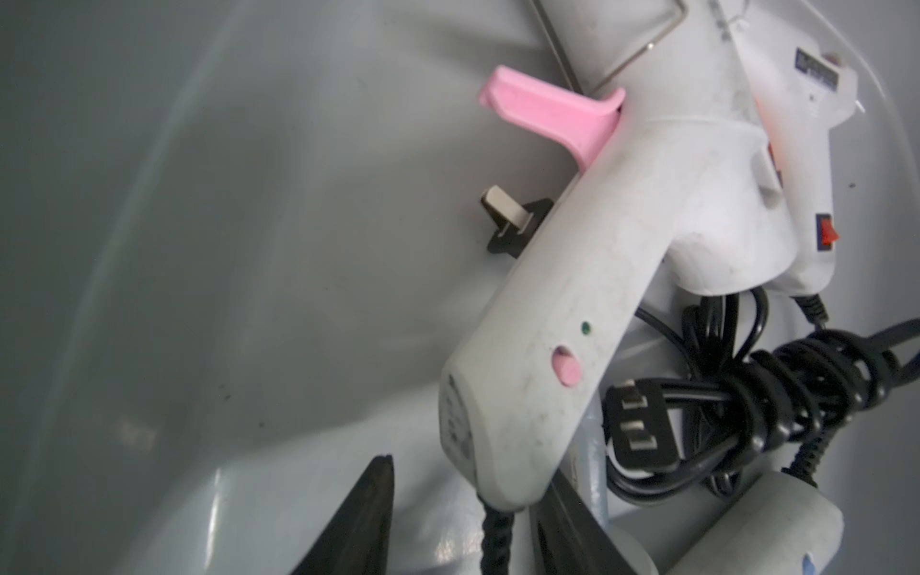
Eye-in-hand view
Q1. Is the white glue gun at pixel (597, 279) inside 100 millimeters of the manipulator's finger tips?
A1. yes

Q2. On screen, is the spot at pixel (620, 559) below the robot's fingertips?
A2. yes

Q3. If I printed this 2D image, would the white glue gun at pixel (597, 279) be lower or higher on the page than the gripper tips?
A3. higher

